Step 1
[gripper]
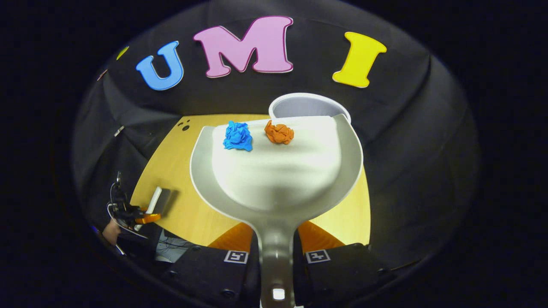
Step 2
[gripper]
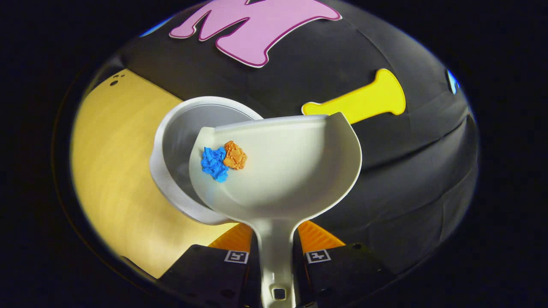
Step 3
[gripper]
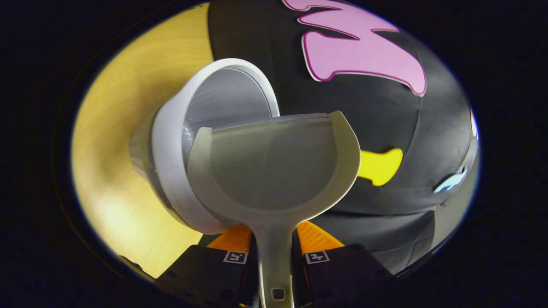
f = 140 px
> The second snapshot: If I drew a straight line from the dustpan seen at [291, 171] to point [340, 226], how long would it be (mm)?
Approx. 771 mm.
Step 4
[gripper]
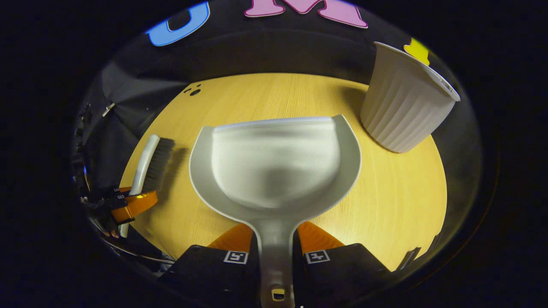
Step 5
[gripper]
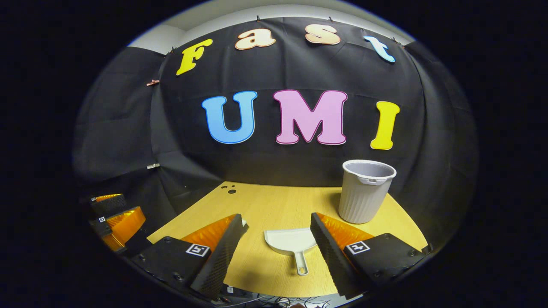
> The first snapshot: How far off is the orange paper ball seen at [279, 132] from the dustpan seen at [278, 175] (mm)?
Approx. 64 mm.
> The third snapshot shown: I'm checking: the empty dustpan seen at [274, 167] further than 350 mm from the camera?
Nope.
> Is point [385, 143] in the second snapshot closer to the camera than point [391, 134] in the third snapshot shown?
Nope.
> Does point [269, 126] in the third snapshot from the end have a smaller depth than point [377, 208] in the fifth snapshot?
Yep.
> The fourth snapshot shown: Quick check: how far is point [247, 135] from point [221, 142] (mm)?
Approx. 42 mm.
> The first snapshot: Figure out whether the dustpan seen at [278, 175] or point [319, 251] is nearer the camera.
Point [319, 251].
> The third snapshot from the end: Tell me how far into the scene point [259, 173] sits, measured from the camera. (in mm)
Approx. 178 mm.
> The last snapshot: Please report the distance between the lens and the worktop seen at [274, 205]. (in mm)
Approx. 646 mm.
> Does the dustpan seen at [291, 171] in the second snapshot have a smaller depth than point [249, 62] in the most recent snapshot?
Yep.
